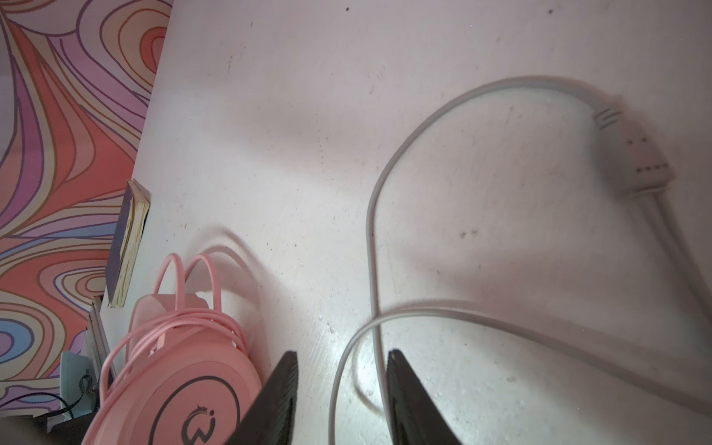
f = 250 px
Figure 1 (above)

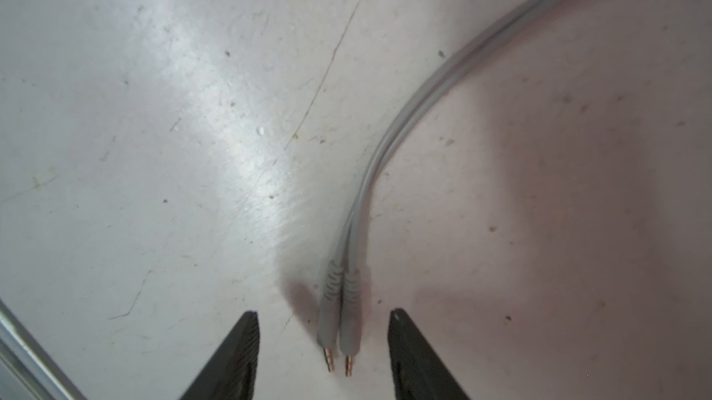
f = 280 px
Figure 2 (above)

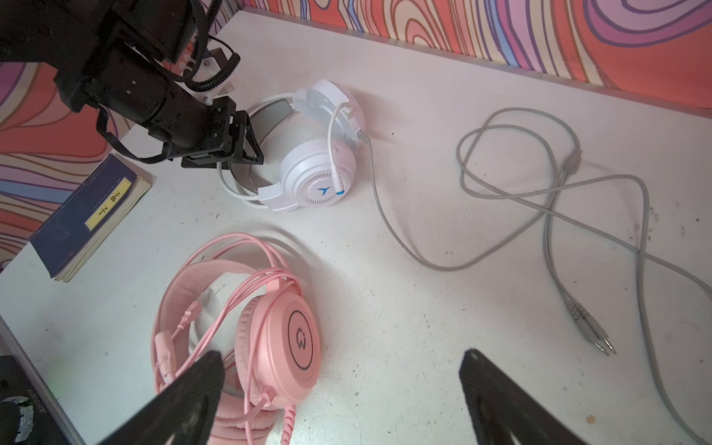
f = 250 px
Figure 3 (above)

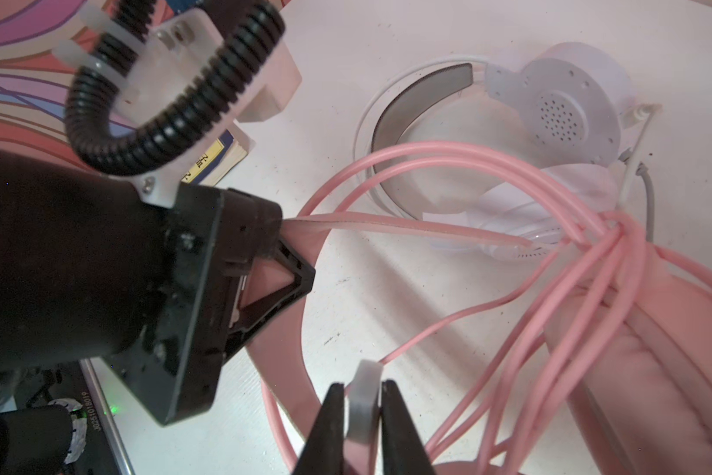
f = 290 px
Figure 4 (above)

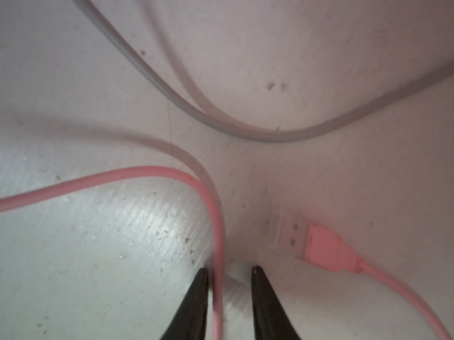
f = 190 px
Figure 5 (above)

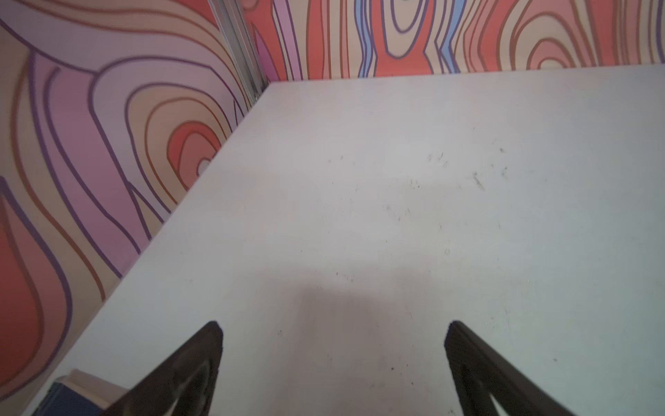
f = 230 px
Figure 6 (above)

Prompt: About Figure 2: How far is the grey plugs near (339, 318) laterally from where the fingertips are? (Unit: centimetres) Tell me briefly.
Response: Estimate: 0.8 centimeters to the right.

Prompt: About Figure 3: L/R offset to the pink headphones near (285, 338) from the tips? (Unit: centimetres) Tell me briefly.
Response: Close to 4.8 centimeters to the left.

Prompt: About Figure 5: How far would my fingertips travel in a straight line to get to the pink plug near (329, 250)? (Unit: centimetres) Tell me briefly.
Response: 5.0 centimeters, roughly.

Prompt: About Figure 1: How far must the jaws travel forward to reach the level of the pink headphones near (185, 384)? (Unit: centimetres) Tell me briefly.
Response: Something like 3.9 centimeters.

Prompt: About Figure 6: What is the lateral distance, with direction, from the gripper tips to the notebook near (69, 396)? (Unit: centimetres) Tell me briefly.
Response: Something like 16.8 centimeters to the left.

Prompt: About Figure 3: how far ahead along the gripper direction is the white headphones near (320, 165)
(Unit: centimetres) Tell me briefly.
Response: About 21.3 centimeters, forward only.

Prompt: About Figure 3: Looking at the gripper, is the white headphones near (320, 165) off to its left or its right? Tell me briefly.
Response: Looks like left.

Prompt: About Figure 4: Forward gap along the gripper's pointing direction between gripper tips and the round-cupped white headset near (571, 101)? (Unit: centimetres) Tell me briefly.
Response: 17.0 centimeters more.

